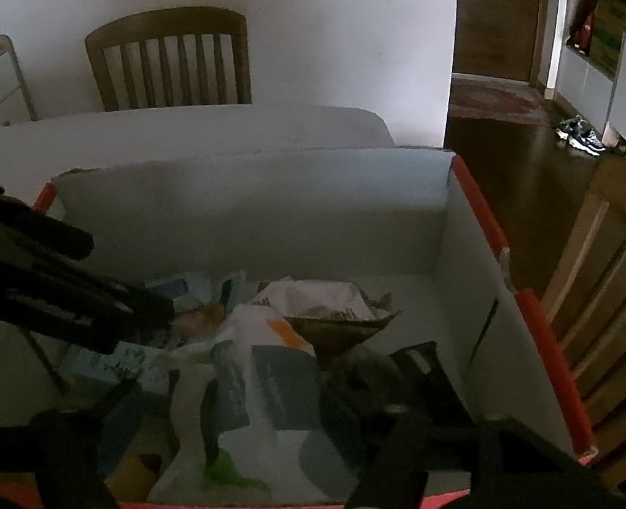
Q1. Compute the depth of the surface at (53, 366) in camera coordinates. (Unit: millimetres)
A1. around 255 mm

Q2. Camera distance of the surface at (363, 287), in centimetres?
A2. around 34.9 cm

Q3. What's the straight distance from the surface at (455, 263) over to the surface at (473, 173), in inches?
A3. around 70.0 in

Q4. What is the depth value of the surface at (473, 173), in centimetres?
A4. around 192.5 cm

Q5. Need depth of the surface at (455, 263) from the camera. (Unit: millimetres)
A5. around 298 mm

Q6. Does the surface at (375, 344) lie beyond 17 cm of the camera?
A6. yes

